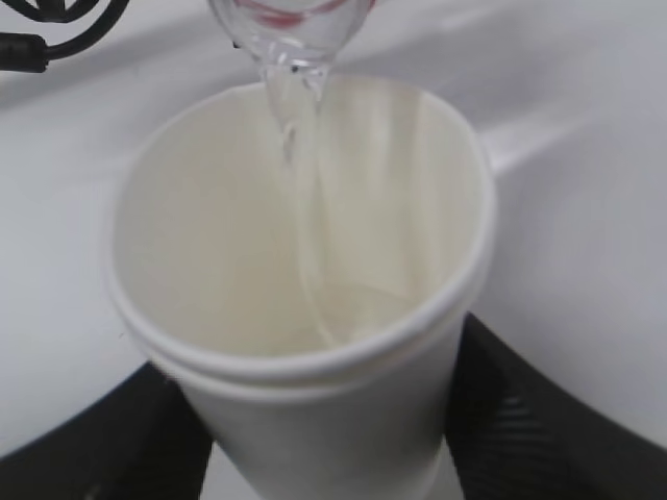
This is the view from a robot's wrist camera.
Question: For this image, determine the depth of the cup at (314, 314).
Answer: 156 mm.

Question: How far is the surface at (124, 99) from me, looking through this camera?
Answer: 340 mm.

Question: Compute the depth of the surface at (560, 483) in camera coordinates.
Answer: 61 mm.

